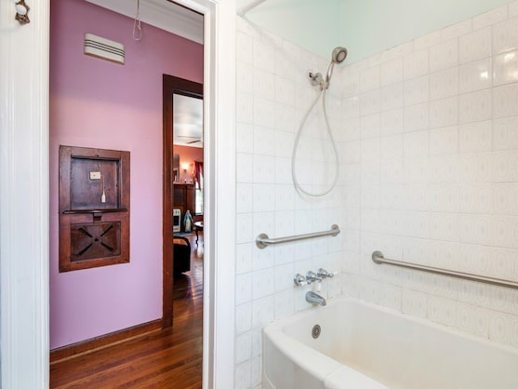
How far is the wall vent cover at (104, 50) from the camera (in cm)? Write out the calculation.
Endpoints: (83, 42), (125, 54)
Actual span ≈ 32.5 cm
Apparent span = sqrt((125 - 83)^2 + (54 - 42)^2) = 44 px
Focal length ≈ 270 px
Depth = focal length * actual span / apparent span = 270 * 32.5 / 44 = 199.4 cm
